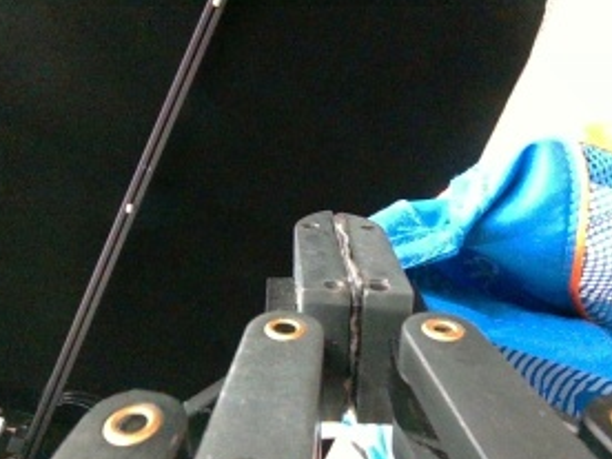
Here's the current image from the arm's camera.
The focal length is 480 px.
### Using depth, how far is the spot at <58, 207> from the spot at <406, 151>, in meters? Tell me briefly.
The distance separating the spot at <58, 207> and the spot at <406, 151> is roughly 0.857 m.

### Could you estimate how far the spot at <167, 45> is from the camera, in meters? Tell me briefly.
The spot at <167, 45> sits 1.043 m from the camera.

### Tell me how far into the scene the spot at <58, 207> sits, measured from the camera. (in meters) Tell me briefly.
The range from the camera to the spot at <58, 207> is 1.075 m.

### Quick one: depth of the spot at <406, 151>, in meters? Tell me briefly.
The distance from the camera to the spot at <406, 151> is 1.254 m.

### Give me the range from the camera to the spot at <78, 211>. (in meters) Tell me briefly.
From the viewpoint of this photo, the spot at <78, 211> is 1.088 m away.

